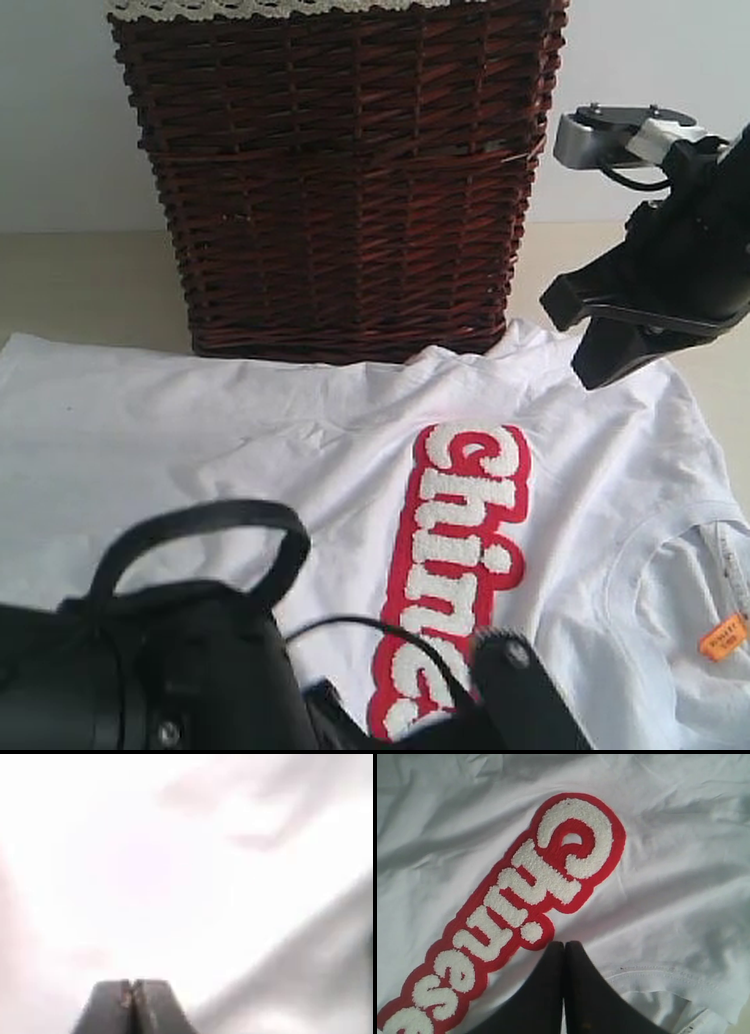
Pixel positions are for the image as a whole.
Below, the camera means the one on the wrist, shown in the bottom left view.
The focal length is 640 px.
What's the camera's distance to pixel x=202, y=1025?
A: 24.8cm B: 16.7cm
B
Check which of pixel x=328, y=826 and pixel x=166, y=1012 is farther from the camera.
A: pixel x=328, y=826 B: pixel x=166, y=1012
A
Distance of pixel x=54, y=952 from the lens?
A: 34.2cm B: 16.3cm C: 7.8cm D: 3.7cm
B
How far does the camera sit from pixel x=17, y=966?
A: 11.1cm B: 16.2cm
B
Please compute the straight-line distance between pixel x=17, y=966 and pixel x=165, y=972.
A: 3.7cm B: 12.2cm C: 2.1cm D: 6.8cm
A
